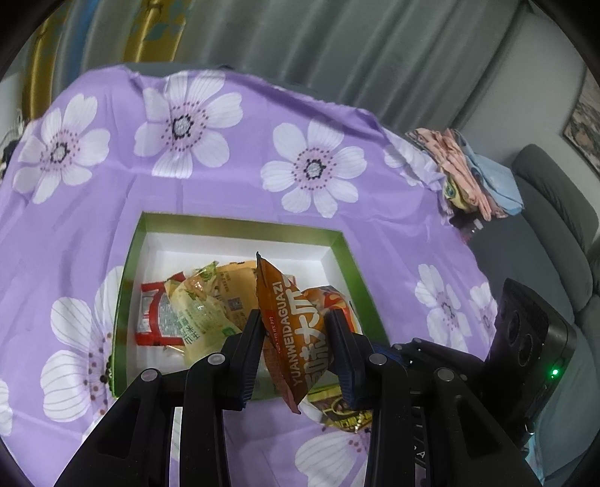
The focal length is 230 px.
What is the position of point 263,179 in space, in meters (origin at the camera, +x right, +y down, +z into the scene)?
(-0.072, -0.161, 0.466)

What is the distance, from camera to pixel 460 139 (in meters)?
0.61

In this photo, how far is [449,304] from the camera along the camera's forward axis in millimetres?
464

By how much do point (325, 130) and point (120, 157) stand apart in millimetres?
446

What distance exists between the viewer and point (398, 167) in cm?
52.7

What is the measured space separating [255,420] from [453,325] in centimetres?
44.3

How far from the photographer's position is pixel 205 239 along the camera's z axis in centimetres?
27.8

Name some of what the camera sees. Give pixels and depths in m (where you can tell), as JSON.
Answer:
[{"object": "orange sunflower-seed packet", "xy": [284, 329], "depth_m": 0.110}, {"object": "green-rimmed white box", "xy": [239, 224], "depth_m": 0.274}, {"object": "grey sofa", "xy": [554, 224]}, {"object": "purple flowered cloth", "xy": [263, 123], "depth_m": 0.409}, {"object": "green-yellow packet", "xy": [198, 311], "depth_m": 0.184}, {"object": "red packet", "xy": [150, 319], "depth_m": 0.191}]

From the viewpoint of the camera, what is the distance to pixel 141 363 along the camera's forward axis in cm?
17.9

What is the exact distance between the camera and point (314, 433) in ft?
0.65

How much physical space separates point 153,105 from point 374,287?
0.51m

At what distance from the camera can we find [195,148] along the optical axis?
0.39m

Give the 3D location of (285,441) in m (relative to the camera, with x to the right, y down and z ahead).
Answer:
(-0.013, 0.195, 0.185)

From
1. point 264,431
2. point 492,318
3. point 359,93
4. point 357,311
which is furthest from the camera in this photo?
point 359,93

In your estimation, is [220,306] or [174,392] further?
[220,306]

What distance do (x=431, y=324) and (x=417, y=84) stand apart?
1.12m

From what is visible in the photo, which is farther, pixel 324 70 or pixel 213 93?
pixel 324 70

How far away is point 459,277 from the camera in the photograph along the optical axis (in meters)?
0.59
